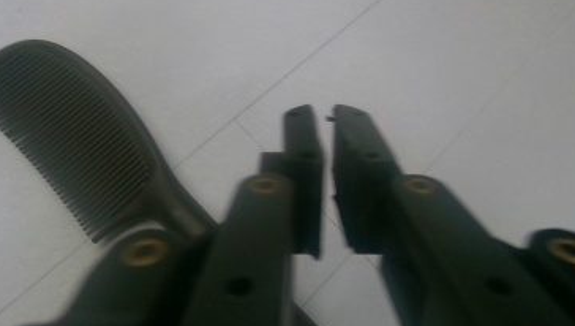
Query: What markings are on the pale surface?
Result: Thin, straight crossing lines
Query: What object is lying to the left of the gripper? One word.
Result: Comb
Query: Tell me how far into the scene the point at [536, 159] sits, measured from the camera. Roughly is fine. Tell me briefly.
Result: About 20 centimeters.
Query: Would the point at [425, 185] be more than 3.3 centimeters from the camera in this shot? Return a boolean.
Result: true
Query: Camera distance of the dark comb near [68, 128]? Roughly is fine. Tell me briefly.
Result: Approximately 17 centimeters.
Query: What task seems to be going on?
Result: Possibly picking up a comb
